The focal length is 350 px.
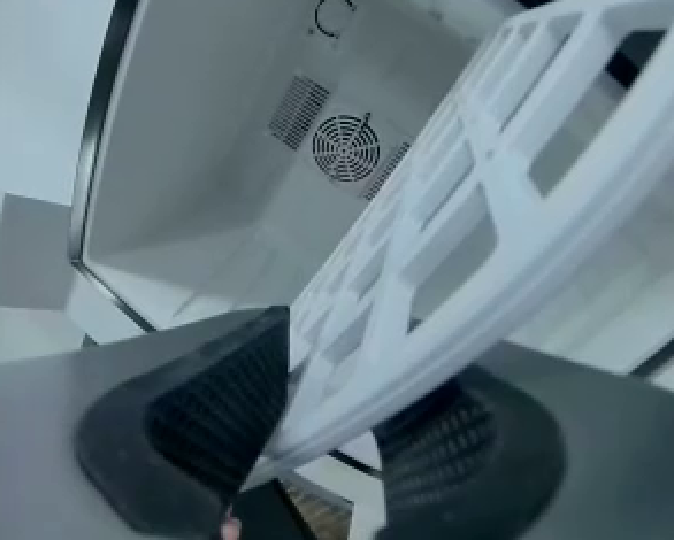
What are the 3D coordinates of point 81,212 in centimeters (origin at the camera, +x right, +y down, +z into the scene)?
(-23.0, -3.7, 27.0)

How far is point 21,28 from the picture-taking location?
0.486m

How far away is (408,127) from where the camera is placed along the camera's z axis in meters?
0.348

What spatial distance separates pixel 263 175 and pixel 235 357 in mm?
376

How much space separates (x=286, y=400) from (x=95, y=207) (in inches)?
10.08

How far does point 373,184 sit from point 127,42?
0.972 feet

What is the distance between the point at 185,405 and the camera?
75 millimetres

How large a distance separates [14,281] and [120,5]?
918 millimetres

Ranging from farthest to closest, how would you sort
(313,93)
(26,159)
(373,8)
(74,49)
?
(26,159), (74,49), (313,93), (373,8)

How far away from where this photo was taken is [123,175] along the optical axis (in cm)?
26.5

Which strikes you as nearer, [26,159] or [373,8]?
[373,8]

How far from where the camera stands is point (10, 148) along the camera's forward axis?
596 mm

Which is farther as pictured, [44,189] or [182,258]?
[44,189]

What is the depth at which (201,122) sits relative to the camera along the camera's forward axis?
0.309 meters

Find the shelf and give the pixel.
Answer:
(502, 189)

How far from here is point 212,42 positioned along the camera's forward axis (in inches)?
8.82

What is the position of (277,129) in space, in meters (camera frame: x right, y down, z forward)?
(-0.073, -0.166, 0.388)

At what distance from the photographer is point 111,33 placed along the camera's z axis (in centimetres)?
16.1
